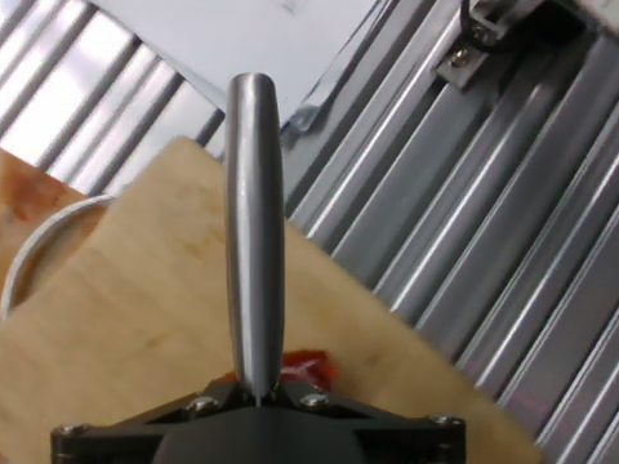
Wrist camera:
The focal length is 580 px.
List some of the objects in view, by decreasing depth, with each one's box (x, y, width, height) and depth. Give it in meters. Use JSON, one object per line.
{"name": "white paper sheet", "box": [93, 0, 286, 122], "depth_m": 0.416}
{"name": "red chili pepper", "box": [218, 349, 121, 42], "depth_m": 0.359}

